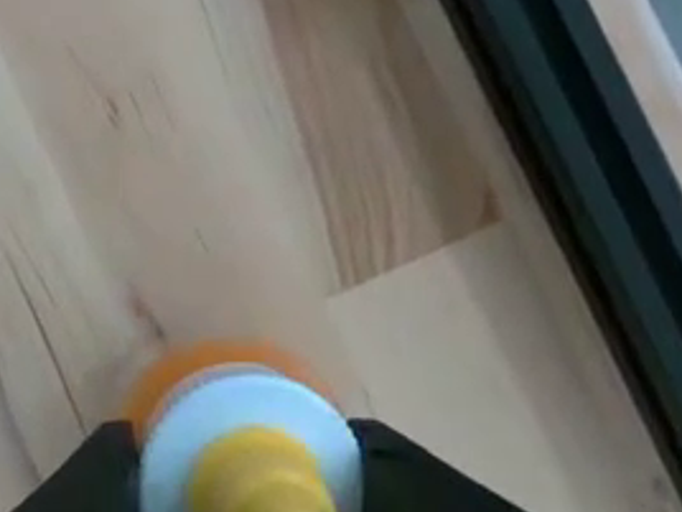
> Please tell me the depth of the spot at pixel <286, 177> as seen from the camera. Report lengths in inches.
7.7
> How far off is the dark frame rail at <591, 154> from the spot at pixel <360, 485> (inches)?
4.3
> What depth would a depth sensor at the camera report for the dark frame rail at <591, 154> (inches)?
7.4
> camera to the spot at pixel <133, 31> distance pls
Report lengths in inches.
7.6
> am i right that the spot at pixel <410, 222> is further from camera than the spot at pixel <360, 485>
yep
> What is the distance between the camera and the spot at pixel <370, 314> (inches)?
7.6
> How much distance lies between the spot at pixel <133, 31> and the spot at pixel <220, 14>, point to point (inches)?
0.8
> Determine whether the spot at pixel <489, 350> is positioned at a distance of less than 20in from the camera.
yep
